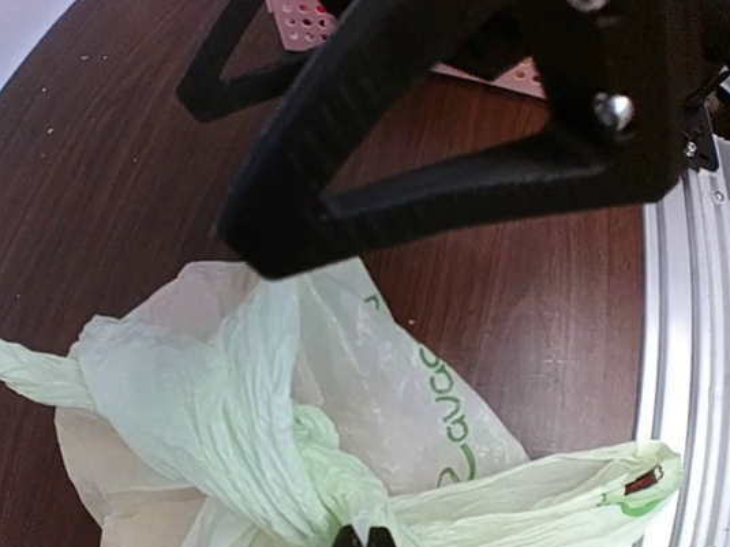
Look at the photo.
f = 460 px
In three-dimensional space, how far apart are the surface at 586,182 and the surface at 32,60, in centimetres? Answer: approx. 64.7 cm
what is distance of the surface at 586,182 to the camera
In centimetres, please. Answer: approx. 7.0 cm
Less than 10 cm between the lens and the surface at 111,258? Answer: no
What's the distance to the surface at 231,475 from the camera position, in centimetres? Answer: approx. 10.2 cm
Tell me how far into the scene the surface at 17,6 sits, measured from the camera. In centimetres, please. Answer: approx. 42.3 cm
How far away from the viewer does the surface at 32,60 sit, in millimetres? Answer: approx. 441 mm
